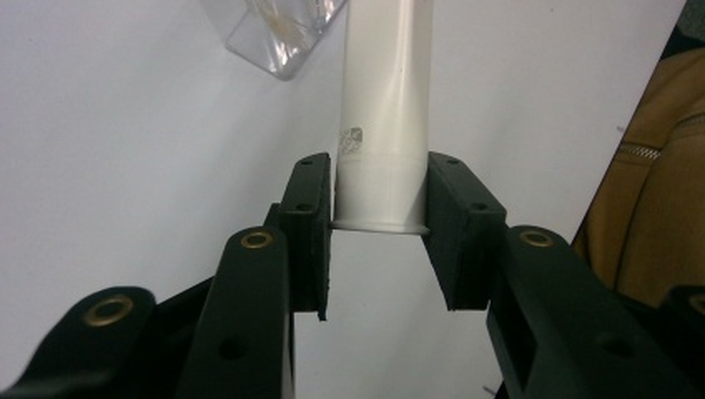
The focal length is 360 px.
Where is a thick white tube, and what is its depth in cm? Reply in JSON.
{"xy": [383, 150], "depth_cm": 8.0}
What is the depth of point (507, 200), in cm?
24.1
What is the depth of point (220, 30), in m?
0.25
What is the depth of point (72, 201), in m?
0.24
